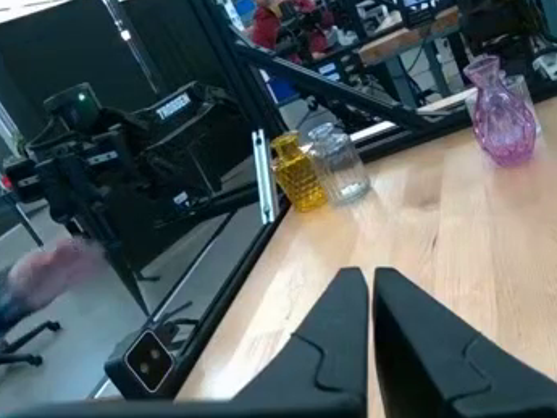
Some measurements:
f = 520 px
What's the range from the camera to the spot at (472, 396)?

about 5.8 centimeters

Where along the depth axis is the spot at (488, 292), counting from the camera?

about 37.5 centimeters

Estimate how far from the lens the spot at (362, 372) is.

about 6.5 centimeters

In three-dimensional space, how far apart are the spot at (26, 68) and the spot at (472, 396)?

about 342.2 centimeters

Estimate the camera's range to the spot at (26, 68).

about 305.4 centimeters

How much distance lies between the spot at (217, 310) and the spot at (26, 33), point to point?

about 306.4 centimeters

